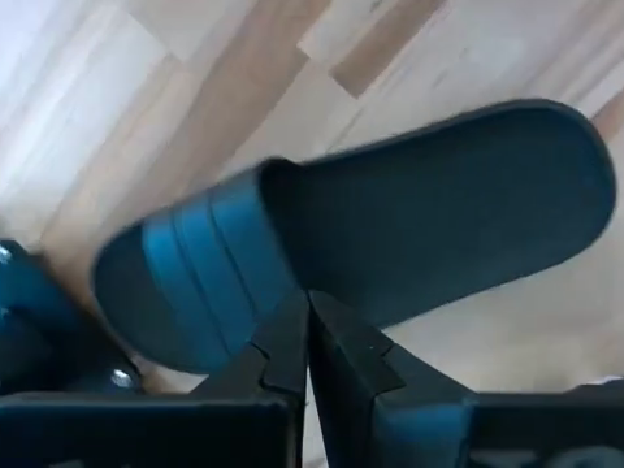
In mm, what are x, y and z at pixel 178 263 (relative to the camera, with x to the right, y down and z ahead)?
(-60, 13, 184)

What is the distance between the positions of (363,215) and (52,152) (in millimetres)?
196

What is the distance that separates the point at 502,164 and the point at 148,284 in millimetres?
182

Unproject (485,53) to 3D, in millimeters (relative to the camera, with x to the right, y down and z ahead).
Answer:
(83, -87, 210)

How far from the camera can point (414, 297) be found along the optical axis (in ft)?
0.66

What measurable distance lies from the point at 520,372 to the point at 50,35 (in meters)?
0.33

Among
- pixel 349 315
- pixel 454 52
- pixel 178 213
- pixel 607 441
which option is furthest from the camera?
pixel 454 52

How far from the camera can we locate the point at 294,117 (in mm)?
225

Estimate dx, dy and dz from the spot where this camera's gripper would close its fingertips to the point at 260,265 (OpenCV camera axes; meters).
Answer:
(-0.022, -0.007, 0.064)

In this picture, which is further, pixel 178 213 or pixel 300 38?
pixel 300 38

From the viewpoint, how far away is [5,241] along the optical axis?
23.9cm

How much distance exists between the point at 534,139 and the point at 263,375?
175mm

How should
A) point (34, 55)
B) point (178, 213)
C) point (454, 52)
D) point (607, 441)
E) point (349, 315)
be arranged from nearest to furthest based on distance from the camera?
1. point (607, 441)
2. point (349, 315)
3. point (178, 213)
4. point (454, 52)
5. point (34, 55)

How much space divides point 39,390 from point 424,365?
22.5 centimetres

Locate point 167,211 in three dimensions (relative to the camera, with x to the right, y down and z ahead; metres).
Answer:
(-0.069, -0.011, 0.193)

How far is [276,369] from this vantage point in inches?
2.48

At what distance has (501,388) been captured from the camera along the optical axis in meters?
0.23

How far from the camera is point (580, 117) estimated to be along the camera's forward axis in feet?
0.64

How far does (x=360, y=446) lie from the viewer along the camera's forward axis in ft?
0.21

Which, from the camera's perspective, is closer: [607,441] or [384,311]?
[607,441]

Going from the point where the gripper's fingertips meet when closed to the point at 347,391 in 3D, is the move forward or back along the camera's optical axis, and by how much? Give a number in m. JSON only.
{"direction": "back", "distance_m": 0.040}

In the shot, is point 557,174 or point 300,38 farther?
point 300,38

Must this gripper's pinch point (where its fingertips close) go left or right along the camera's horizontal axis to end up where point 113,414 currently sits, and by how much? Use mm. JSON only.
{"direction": "left", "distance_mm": 16}

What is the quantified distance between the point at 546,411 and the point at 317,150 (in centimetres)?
19.9

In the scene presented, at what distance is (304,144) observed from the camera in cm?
22.7

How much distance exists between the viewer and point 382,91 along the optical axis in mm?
218

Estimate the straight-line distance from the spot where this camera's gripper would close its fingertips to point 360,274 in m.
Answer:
0.09
